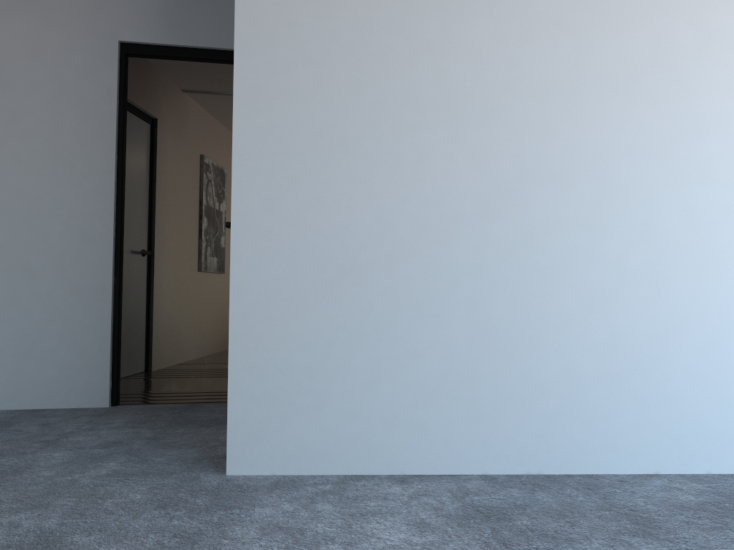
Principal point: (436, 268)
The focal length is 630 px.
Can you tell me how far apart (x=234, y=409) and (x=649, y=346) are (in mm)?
1510

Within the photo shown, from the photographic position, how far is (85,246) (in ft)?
11.6

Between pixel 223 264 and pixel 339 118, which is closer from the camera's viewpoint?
pixel 339 118

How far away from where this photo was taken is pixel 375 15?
2.32 meters

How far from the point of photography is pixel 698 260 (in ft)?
7.60

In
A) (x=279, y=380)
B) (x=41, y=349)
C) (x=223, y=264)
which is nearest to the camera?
(x=279, y=380)

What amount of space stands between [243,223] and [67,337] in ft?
6.29

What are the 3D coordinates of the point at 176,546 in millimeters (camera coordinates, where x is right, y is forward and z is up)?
(-661, 1602, -707)

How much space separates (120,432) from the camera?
9.55ft

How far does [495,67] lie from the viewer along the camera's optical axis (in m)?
2.32

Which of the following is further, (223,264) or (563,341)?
(223,264)

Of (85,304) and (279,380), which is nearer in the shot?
(279,380)

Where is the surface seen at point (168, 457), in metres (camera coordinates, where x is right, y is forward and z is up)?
(-1.05, 2.46, -0.74)

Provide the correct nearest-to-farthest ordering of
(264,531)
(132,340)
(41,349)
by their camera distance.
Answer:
(264,531)
(41,349)
(132,340)

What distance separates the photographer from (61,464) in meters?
2.36

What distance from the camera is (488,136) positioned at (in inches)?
91.0

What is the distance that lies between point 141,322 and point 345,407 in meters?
3.47

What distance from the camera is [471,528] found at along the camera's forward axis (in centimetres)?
174

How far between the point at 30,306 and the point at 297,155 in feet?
7.22

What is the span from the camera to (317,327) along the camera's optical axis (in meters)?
2.26

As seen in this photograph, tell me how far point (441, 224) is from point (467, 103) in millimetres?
457

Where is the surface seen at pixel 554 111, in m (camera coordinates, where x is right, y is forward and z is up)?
(0.44, 2.32, 0.58)

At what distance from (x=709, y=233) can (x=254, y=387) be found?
1748 mm
